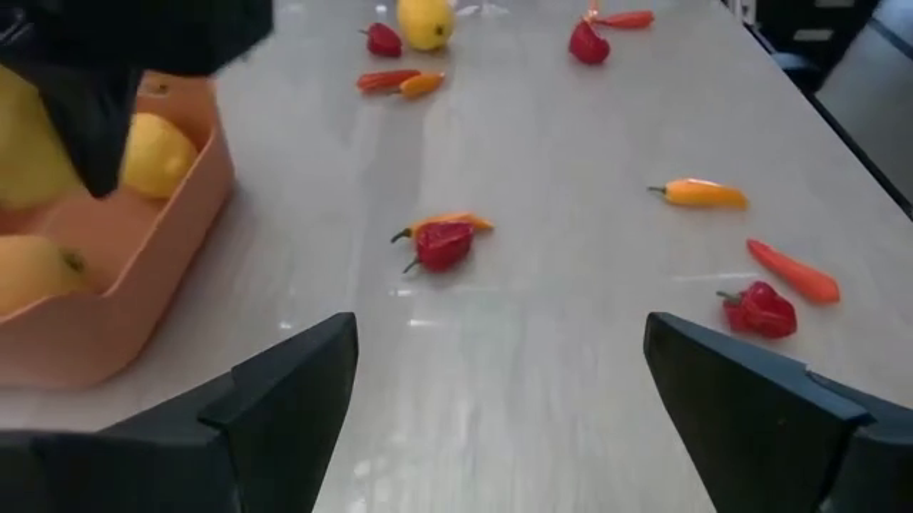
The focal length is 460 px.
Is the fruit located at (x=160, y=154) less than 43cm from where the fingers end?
yes
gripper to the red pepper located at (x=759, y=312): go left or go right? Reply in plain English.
To reach the red pepper located at (x=759, y=312), the hand has to go right.
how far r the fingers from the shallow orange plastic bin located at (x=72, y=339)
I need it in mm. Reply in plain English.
From the end effector fingertips to the shallow orange plastic bin located at (x=72, y=339) it is 208mm.
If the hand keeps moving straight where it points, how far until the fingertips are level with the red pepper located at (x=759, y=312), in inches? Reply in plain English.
Looking down the gripper's axis, the fingertips are behind the red pepper located at (x=759, y=312) by 4.6in.
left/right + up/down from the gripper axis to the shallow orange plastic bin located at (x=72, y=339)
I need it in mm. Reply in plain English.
In the gripper frame, pointing the fingers straight at the shallow orange plastic bin located at (x=72, y=339) calls for a shift of 184mm to the left and 48mm down.
